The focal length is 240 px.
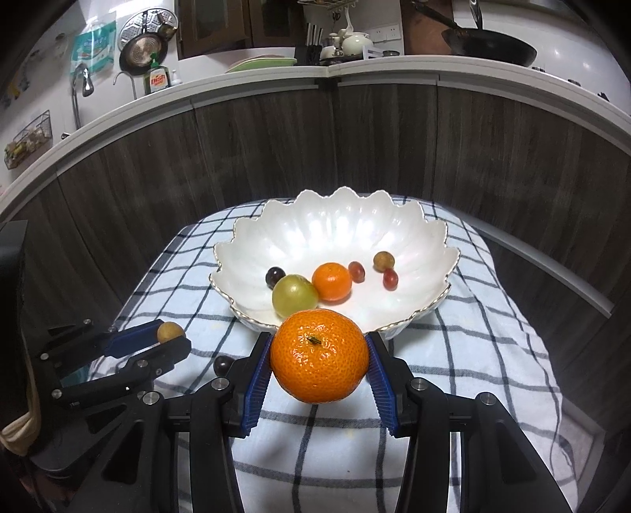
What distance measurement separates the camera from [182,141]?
472 millimetres

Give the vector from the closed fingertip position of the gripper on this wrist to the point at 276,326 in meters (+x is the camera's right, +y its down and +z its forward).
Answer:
(-0.035, 0.007, 0.062)

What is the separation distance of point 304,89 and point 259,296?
0.67 metres

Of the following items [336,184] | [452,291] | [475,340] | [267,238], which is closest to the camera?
[475,340]

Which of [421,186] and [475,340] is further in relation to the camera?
[421,186]

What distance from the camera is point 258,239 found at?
0.34 metres

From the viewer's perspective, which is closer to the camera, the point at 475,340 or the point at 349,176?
the point at 475,340

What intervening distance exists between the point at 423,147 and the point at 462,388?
22.02 inches

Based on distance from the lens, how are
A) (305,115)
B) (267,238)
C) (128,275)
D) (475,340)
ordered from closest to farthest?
1. (475,340)
2. (267,238)
3. (128,275)
4. (305,115)

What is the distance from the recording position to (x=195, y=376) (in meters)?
0.21

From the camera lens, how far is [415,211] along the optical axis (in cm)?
31.5

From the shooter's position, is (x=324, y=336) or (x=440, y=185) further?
(x=440, y=185)

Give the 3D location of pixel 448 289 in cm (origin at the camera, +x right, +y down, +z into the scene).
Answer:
(10.8, 1.4, 18.2)

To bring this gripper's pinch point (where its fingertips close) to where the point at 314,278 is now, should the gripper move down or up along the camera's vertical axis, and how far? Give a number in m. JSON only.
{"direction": "up", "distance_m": 0.030}

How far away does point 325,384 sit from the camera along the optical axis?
91 mm

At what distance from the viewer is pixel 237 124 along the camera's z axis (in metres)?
0.54

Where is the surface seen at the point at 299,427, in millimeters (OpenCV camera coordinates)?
(-17, 130, 173)

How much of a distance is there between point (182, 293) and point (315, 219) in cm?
23.4

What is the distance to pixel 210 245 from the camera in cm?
41.1

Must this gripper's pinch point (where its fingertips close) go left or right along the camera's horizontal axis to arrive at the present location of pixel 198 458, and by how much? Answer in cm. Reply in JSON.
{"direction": "left", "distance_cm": 3.3}

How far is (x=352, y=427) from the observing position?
17.0 centimetres

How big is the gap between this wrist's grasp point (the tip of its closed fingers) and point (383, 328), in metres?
0.06

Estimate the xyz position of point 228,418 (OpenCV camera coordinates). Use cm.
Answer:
(-2.9, 4.7, 6.4)

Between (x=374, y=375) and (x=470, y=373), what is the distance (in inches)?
6.20

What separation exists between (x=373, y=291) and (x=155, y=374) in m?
0.24

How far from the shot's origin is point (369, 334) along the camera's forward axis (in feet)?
0.38

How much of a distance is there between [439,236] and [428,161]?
37.7cm
